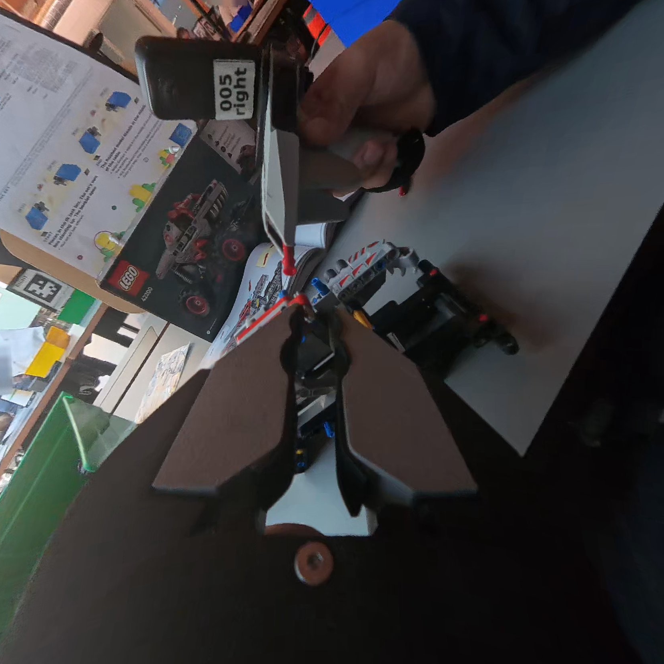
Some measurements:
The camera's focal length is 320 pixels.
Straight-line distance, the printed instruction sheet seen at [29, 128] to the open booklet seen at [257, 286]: 0.429 meters.
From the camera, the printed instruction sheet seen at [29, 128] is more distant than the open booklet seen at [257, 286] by 0.078 meters.
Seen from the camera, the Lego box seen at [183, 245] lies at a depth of 0.373 meters.
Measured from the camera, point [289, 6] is 1.712 meters away.
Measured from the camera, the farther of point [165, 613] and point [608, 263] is point [608, 263].
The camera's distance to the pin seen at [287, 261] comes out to 0.173 meters.
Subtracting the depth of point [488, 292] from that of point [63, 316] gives 1.508 meters.
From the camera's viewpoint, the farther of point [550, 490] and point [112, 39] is point [112, 39].
